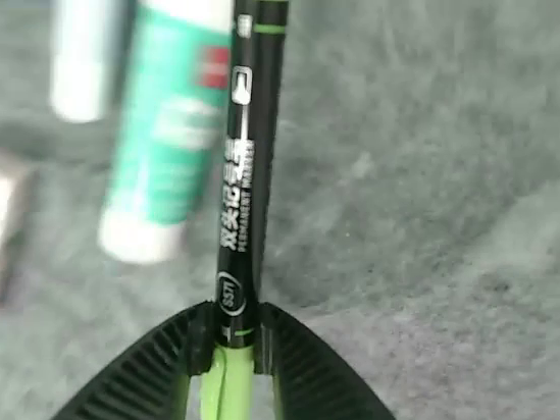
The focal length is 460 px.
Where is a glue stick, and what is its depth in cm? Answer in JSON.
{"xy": [175, 94], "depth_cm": 10.5}
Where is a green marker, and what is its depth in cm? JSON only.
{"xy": [259, 19], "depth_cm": 9.4}
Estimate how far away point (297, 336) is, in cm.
11.7
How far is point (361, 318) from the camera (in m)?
0.152
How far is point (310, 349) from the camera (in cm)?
11.1
